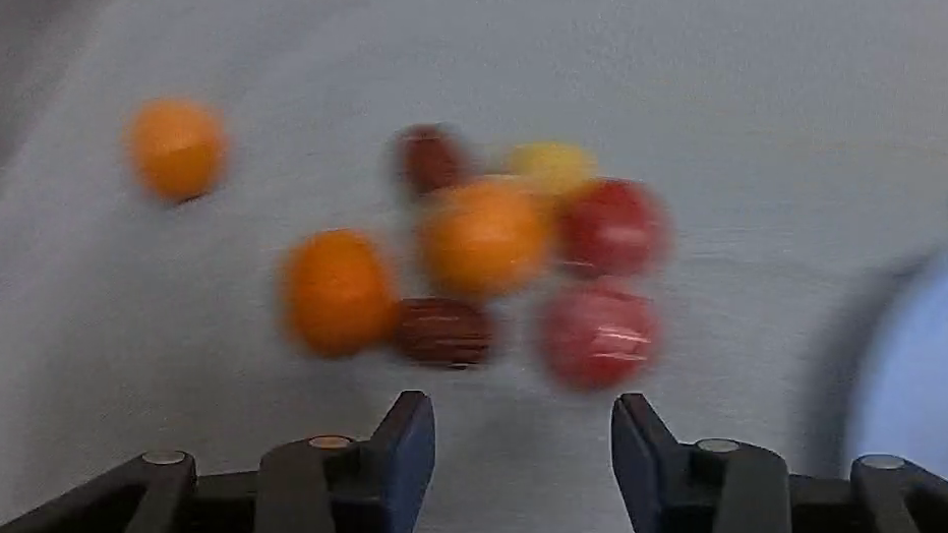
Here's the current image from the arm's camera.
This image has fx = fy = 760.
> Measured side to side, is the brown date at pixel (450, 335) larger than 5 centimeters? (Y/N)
N.
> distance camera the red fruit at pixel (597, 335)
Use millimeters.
Close to 212 millimeters.
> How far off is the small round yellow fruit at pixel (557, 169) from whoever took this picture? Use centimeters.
Close to 24.5 centimeters.
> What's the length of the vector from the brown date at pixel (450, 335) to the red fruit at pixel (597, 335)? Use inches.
I get 1.7 inches.
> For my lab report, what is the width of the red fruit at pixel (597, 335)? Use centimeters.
I'd put it at 3.3 centimeters.
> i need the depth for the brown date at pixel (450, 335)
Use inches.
8.5 inches from the camera.
